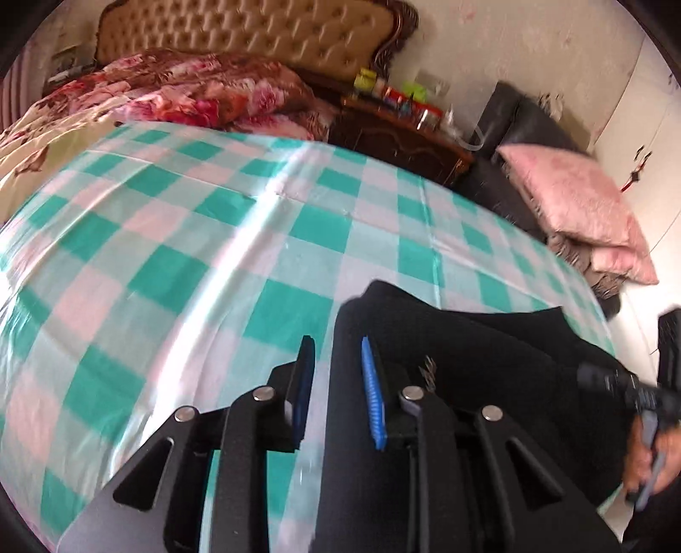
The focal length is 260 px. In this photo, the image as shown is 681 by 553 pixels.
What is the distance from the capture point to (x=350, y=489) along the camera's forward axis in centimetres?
9.6

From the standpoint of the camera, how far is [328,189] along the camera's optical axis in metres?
0.341

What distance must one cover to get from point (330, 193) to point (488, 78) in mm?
1323

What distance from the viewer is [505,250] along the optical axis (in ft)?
1.337

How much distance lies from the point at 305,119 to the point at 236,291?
2.761 feet

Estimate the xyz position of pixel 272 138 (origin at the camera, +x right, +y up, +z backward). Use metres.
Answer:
(-0.125, 0.262, -0.424)

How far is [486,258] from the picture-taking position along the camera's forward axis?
14.28 inches

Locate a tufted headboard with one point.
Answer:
(255, 33)

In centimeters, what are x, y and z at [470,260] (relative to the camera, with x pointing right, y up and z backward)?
(18.6, 2.8, -34.3)

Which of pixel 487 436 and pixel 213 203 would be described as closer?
pixel 487 436

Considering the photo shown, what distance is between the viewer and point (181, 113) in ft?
1.441

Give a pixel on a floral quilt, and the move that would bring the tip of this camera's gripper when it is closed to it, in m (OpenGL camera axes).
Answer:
[171,89], offset (-0.505, 0.606, -0.372)

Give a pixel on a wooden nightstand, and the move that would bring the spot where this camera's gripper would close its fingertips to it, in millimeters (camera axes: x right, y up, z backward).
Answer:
[399,141], offset (221, 549, -728)

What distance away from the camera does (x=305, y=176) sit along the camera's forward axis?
34.8 cm

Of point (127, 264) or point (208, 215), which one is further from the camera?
point (208, 215)

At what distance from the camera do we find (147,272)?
183 millimetres

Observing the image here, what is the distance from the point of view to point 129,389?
123mm

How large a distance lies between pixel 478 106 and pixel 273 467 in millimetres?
1557

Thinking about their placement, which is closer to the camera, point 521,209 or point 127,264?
point 127,264

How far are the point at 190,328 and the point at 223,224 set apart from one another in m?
0.123

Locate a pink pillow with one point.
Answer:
[574,200]
